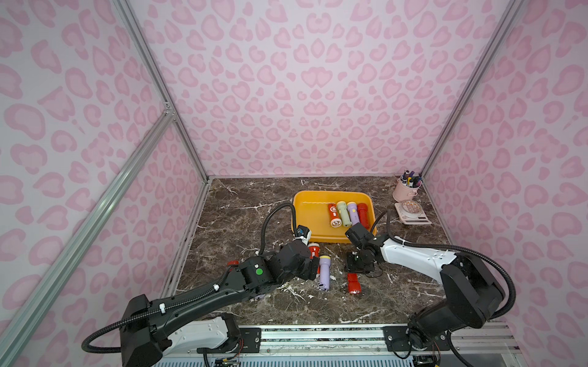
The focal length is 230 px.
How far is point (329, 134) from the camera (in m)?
1.085
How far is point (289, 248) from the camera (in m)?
0.539
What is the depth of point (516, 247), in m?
0.757
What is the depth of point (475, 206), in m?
0.921
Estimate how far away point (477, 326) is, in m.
0.442
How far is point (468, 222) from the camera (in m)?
0.960
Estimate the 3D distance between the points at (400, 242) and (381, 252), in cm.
5.9
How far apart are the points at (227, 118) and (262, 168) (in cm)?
32.1
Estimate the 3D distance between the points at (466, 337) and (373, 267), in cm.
37.1
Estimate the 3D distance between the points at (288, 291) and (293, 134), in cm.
68.6
